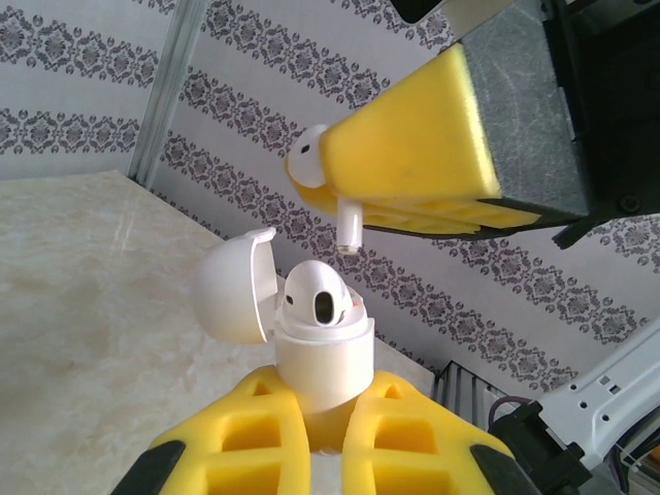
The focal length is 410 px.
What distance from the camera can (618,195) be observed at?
11.4cm

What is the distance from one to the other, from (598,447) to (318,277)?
0.402 meters

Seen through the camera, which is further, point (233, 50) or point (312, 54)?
point (233, 50)

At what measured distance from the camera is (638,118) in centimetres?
10.7

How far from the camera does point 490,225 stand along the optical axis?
0.118 m

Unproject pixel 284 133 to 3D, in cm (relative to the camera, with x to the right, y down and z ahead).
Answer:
(-7.1, -21.5, 74.2)

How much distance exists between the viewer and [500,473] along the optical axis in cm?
5.5

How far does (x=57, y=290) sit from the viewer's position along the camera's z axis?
46.2 cm

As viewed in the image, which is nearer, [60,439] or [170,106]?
[60,439]

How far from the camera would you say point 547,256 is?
2.108ft

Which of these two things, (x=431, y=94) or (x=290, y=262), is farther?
(x=290, y=262)

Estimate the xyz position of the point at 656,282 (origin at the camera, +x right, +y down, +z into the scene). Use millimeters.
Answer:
(500, 47, 602)

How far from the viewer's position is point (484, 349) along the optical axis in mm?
711

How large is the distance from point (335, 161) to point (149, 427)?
368 millimetres

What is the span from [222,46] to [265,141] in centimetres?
18.8

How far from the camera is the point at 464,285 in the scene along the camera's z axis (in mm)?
697

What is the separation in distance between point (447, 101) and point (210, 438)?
0.080 meters
